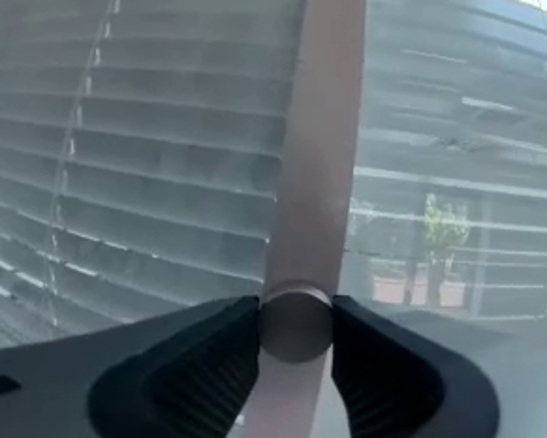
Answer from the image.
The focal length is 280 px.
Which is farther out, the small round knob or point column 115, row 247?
Point column 115, row 247 is further.
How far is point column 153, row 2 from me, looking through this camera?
It's 156 mm away.
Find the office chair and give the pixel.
I can't tell, because I don't see any office chair.
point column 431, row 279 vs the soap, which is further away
I can't tell, because I don't see any soap.
